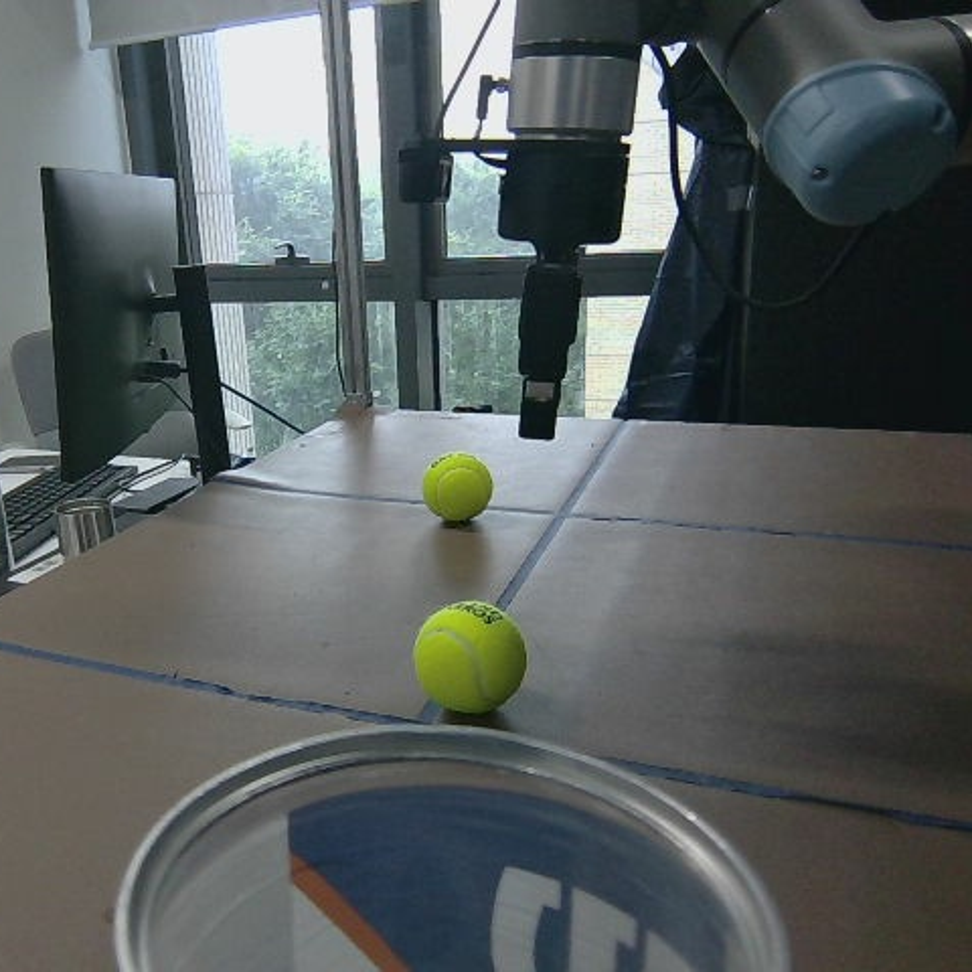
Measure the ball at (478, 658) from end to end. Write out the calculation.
Real size ≈ 6.5 cm
Edges: (414, 658), (525, 658)
Size in the image = 525 − 414 = 111 px
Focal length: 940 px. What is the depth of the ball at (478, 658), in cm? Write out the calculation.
Distance = focal length × real size ÷ size in the image = 940 × 6.5 ÷ 111 = 55.0 cm
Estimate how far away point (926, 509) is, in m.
0.871
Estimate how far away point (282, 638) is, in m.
0.687
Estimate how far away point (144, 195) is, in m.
1.179
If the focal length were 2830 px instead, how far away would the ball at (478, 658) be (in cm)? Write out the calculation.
Distance = focal length × real size ÷ size in the image = 2830 × 6.5 ÷ 111 = 165.7 cm
